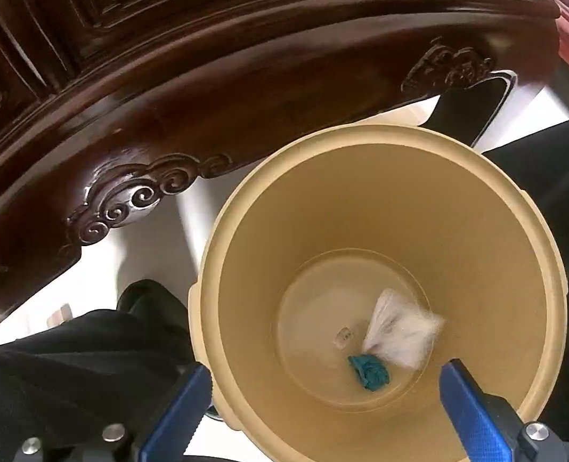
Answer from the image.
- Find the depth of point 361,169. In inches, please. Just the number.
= 11.6
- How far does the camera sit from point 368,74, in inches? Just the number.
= 9.2
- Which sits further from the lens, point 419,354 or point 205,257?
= point 419,354
